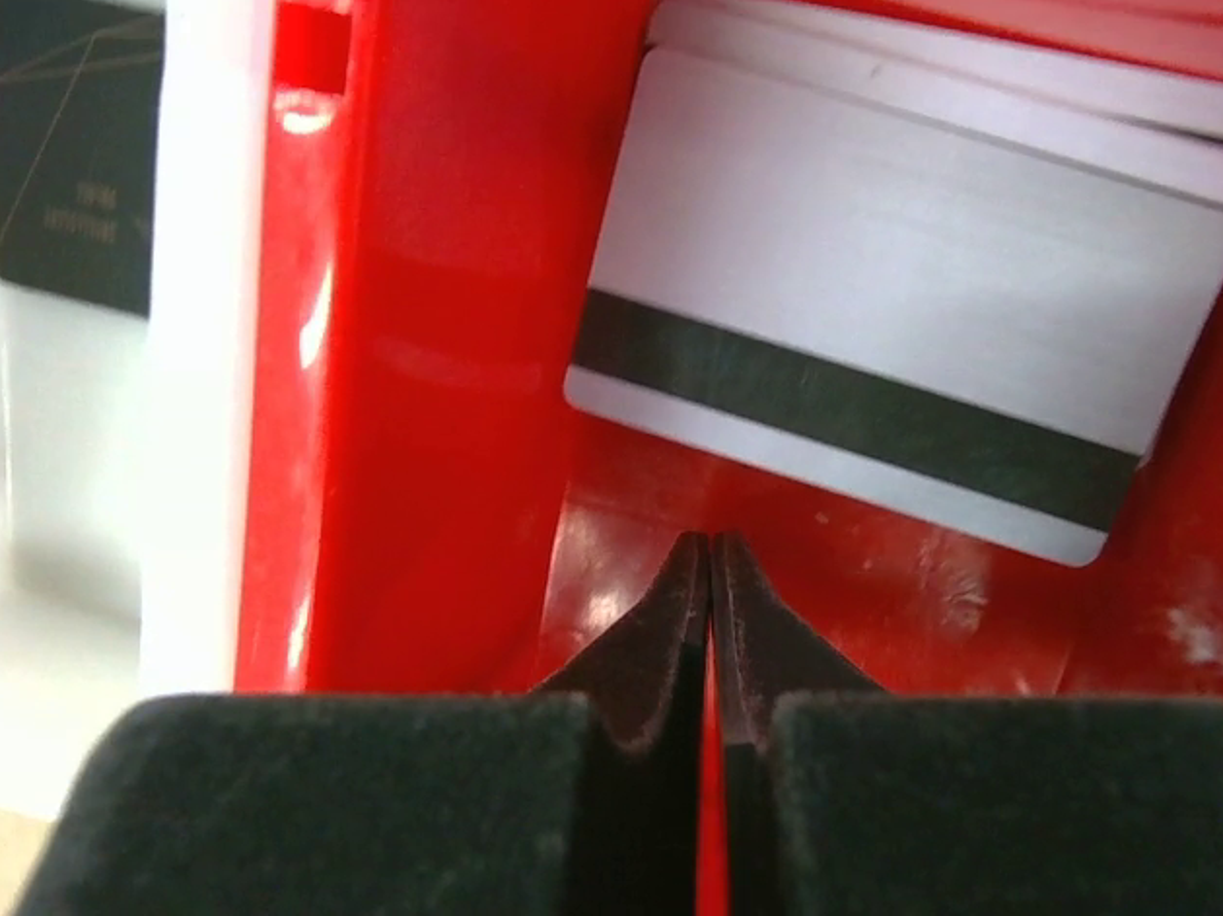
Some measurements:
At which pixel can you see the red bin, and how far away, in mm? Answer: 424,374, 95 mm
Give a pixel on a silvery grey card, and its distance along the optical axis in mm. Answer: 912,312, 127 mm
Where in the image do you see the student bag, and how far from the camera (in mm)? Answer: Can't see any student bag.
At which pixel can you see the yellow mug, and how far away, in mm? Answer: No yellow mug visible.
